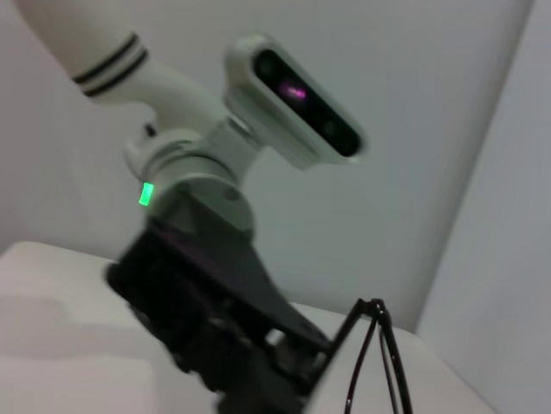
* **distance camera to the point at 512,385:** 57 centimeters
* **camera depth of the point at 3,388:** 39 centimeters
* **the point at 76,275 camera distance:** 61 centimeters
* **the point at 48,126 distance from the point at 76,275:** 17 centimeters
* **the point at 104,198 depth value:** 65 centimeters
